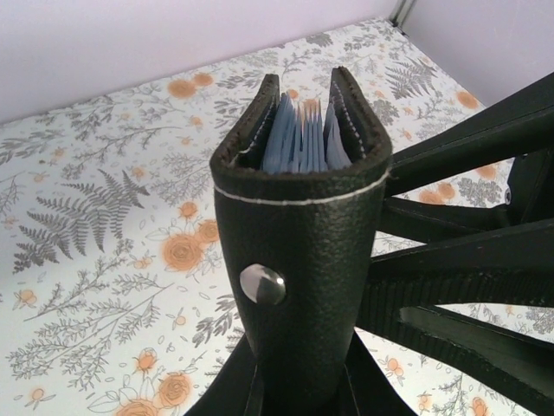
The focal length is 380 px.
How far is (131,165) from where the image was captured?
1.565 ft

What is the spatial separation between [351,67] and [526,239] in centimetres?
67.6

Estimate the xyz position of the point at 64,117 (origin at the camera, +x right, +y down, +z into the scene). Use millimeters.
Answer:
(-274, -117, 495)

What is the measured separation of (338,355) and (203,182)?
0.439 meters

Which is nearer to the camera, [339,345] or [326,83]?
[339,345]

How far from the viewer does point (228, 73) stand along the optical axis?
0.605 m

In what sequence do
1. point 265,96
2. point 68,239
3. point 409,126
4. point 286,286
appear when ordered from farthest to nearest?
point 409,126 → point 68,239 → point 265,96 → point 286,286

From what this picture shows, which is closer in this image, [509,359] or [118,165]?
[509,359]

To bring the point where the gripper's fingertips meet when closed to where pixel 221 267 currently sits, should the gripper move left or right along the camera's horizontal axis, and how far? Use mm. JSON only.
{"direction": "left", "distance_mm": 69}

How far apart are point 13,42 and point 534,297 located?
51.9cm

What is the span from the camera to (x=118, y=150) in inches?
19.12

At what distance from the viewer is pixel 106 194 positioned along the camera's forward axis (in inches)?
17.72

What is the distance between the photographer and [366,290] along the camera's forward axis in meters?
0.084

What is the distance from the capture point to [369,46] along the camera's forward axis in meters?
0.734

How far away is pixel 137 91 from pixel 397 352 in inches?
19.26

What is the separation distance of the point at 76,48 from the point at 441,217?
491 millimetres

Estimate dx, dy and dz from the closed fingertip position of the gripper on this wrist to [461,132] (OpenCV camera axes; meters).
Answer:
(0.046, -0.056, 0.009)

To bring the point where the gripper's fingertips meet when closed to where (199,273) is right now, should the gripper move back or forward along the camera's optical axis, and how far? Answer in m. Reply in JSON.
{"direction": "forward", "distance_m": 0.328}

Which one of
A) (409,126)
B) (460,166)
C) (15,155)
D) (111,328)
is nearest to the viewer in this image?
(460,166)

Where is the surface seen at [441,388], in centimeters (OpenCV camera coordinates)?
(18.3, 20.1, 40.6)

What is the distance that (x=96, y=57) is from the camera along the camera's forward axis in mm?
487

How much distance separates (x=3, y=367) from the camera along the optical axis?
341 millimetres

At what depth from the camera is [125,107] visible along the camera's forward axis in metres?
0.524

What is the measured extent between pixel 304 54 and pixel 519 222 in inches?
24.59

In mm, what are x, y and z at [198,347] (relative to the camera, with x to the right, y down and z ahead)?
(-78, 141, 381)

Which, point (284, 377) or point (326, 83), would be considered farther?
point (326, 83)

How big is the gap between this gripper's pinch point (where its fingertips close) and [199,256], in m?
0.352
